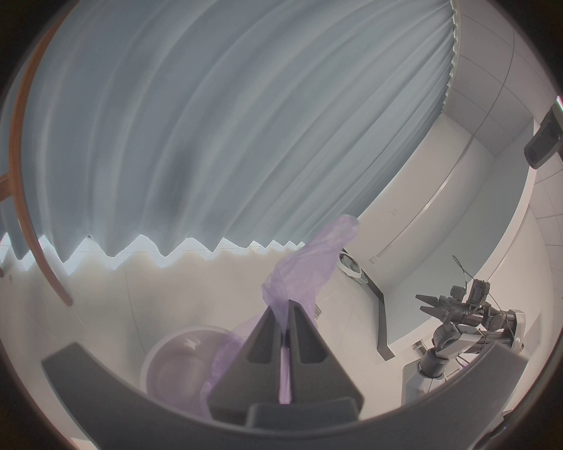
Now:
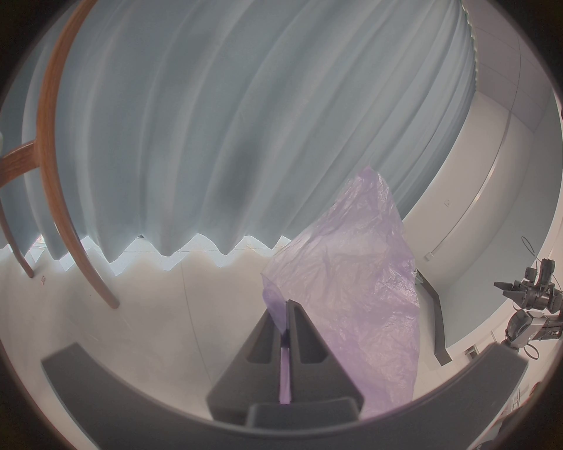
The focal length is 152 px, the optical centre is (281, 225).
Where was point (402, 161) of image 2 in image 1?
[348, 174]
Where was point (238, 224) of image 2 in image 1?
[177, 228]
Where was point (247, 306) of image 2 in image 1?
[185, 305]
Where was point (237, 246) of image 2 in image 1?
[178, 247]
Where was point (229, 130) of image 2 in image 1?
[168, 142]
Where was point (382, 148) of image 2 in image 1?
[327, 161]
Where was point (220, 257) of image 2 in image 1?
[160, 258]
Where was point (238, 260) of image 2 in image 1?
[180, 261]
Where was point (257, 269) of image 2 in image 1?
[197, 270]
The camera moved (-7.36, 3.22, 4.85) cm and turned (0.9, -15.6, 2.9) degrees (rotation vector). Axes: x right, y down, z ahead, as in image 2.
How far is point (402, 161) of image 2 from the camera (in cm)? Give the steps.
In image 1: (348, 174)
Lens distortion: too large to triangulate
Depth by eye ≈ 67.5 cm
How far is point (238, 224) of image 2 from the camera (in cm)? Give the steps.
In image 1: (177, 228)
Lens distortion: too large to triangulate
Depth by eye ≈ 44.7 cm
